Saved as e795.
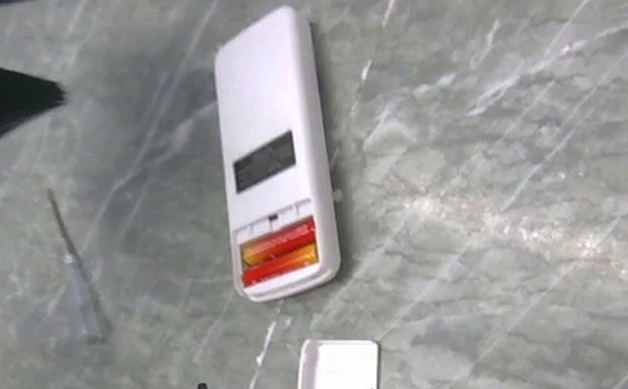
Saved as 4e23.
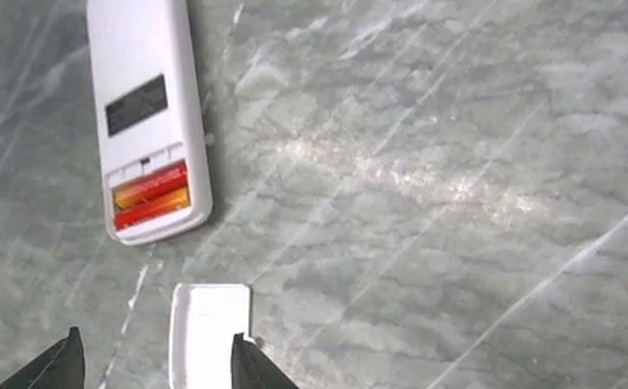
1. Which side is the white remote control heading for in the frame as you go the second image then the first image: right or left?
right
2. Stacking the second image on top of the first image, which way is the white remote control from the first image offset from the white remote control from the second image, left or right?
right
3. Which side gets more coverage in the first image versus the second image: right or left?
left
